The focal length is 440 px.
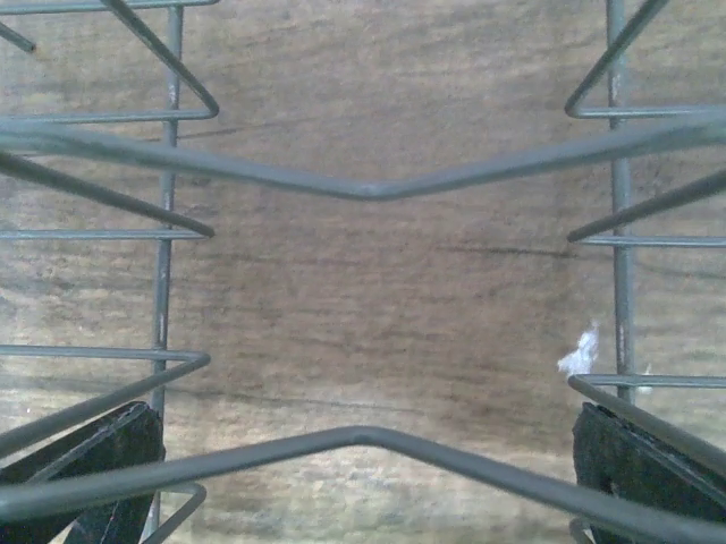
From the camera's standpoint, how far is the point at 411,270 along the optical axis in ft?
0.398

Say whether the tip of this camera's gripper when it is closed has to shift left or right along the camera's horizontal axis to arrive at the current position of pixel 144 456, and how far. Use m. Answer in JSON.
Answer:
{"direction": "left", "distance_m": 0.046}

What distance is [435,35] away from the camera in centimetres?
12.5

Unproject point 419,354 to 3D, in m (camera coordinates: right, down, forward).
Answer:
(0.016, 0.022, 0.120)

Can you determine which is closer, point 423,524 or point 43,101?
point 423,524

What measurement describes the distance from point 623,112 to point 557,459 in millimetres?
93

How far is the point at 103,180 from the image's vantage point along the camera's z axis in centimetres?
13.4

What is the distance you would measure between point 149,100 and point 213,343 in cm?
7.7

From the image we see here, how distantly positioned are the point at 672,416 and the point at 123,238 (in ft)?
0.521

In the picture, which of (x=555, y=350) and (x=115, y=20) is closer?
(x=555, y=350)

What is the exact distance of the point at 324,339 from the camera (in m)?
0.123

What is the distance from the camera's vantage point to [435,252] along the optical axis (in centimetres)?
12.1

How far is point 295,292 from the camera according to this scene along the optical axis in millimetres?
125

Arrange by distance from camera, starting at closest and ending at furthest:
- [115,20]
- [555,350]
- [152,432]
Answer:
[152,432] → [555,350] → [115,20]

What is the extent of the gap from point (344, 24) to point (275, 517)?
14.2 centimetres

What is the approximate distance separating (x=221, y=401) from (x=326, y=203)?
64 mm

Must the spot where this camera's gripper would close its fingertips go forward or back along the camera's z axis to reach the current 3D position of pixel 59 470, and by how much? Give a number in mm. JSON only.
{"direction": "back", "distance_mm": 27}

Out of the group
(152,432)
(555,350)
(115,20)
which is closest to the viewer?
(152,432)

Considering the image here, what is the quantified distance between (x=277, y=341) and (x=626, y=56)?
12.4cm

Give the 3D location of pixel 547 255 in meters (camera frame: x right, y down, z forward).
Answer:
(0.050, -0.004, 0.117)

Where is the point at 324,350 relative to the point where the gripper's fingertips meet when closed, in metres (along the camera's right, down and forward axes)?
(-0.011, -0.013, 0.028)

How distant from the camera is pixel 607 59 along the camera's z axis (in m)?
0.113

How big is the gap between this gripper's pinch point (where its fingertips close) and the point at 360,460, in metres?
0.029

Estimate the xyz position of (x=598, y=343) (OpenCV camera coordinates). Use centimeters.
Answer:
(6.2, 1.9, 11.4)

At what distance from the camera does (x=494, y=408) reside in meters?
0.116

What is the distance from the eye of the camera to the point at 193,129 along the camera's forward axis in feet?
0.433
